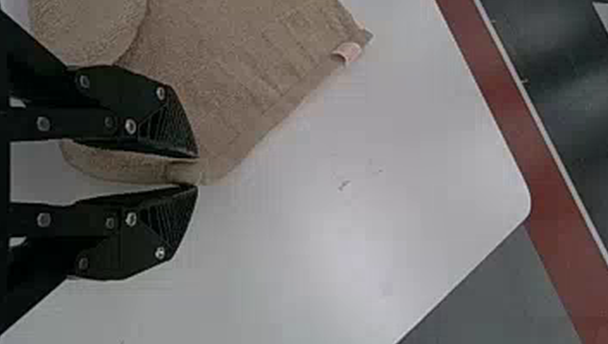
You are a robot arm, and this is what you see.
The real-world distance between pixel 319,35 and pixel 80,186 is approximately 10.0 inches.
The real-world distance between pixel 366,294 and pixel 412,150 is approximately 6.8 inches.
The real-world distance between pixel 350,153 and pixel 255,219 is approximately 4.7 inches.
The distance between the lens and pixel 412,150 is 16.0 inches.
Looking through the camera, pixel 255,219 is about 11.2 inches away.
